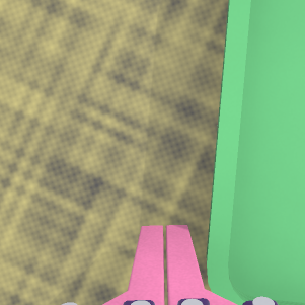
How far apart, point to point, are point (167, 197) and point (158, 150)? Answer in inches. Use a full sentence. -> The distance of point (167, 197) from point (158, 150) is about 0.6 in.
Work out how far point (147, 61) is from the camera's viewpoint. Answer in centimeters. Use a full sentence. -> Point (147, 61) appears at a camera distance of 14.1 cm.
